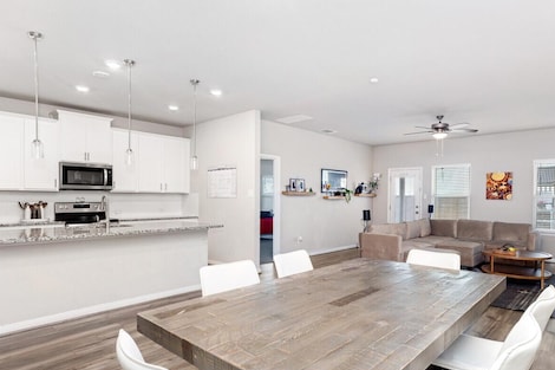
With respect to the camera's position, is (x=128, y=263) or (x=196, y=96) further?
(x=196, y=96)

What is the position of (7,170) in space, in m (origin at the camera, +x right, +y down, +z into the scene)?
(-3.61, -0.18, 5.00)

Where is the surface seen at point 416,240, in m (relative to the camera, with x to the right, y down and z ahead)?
(2.62, 1.05, 6.59)

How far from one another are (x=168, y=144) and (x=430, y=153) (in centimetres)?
583

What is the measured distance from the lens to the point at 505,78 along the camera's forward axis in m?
4.10

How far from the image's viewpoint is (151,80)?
14.7 ft

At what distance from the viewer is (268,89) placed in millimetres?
4709

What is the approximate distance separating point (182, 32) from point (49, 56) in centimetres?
155

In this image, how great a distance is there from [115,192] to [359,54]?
4.56 m

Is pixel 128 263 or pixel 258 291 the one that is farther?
pixel 128 263

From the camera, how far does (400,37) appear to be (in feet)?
10.3

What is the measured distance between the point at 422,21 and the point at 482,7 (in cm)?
42

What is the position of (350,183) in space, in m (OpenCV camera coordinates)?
(1.77, -0.02, 8.62)

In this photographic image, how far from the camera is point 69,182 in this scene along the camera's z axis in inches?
213

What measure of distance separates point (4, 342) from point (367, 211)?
7341 mm

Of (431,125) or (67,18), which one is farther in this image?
(431,125)

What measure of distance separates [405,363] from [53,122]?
5.78m

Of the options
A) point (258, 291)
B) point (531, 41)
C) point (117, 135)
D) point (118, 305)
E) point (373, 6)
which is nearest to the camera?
point (258, 291)

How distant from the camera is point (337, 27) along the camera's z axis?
3.02 metres

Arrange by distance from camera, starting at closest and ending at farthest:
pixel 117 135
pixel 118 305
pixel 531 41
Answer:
pixel 531 41
pixel 118 305
pixel 117 135

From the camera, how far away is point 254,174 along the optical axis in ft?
18.7

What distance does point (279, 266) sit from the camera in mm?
2537

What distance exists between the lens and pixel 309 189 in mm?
7448
